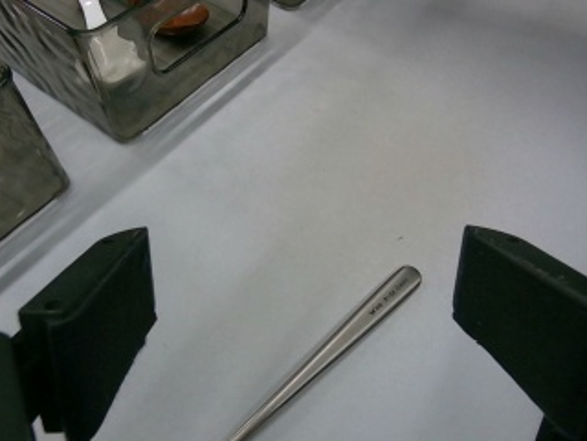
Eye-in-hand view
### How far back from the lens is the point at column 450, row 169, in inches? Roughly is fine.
Approx. 10 inches.

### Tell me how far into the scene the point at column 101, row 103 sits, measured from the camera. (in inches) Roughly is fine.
Approx. 8 inches.

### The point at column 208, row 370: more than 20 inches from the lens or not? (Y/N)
N.

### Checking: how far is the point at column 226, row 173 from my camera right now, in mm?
Approx. 238 millimetres.

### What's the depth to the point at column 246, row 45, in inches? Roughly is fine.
Approx. 11 inches.

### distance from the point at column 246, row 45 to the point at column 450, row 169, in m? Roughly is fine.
Approx. 0.17 metres.

